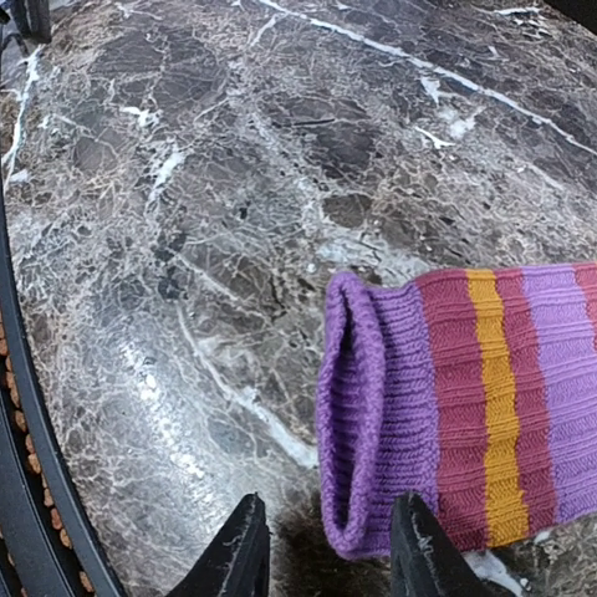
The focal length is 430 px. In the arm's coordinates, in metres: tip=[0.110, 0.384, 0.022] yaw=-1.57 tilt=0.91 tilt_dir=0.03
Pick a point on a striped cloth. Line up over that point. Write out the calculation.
Striped cloth: at (530, 397)
Going straight down, the gripper lands at: (331, 515)
Error right in the image: about 0.056 m
Error up in the image: about 0.028 m
Image right, in the arm's axes = (cos(yaw), sin(yaw)) = (cos(-1.57), sin(-1.57)) = (0.001, -1.000)
Image up, in the arm's axes = (-sin(yaw), cos(yaw)) = (1.000, 0.001)
Move = error right * image right + error up * image up = 0.056 * (0.001, -1.000) + 0.028 * (1.000, 0.001) = (0.028, -0.056) m
Target = tip + move = (0.110, 0.384) + (0.028, -0.056) = (0.138, 0.328) m
Distance to move = sqrt(0.028^2 + (-0.056)^2) = 0.063 m
Lined up to begin with (within 0.02 m)? 0.063 >= 0.02, so no
